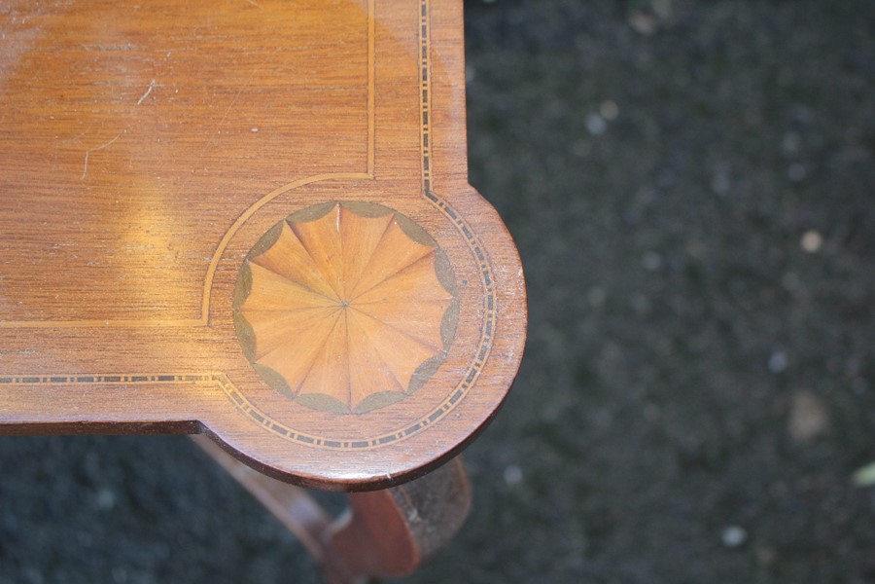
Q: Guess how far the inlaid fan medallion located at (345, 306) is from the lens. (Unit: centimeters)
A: around 44.2cm
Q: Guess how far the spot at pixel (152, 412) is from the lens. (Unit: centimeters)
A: around 43.5cm
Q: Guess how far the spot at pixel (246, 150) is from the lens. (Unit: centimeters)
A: around 46.7cm
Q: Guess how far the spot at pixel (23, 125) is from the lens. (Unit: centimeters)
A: around 46.9cm
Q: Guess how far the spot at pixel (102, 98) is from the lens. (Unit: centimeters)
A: around 47.2cm
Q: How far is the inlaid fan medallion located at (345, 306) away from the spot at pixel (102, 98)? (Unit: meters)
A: around 0.110m
